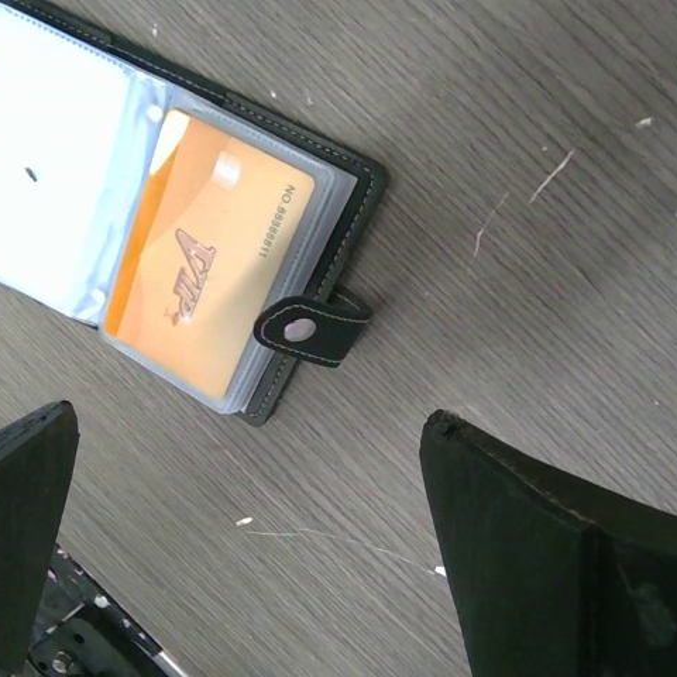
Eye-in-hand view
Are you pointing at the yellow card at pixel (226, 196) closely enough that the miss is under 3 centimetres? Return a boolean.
True
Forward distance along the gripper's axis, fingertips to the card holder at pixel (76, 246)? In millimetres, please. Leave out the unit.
88
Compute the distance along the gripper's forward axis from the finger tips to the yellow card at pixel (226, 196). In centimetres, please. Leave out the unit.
7.7
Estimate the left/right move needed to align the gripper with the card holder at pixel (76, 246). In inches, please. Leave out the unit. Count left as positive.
+2.5
